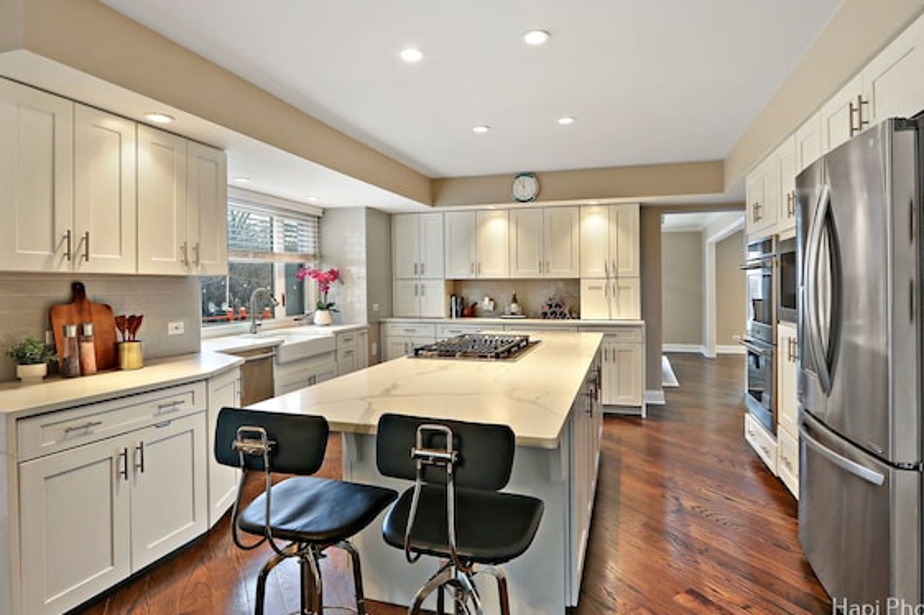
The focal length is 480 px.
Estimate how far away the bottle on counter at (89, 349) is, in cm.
238.9
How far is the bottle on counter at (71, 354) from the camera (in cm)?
233.2
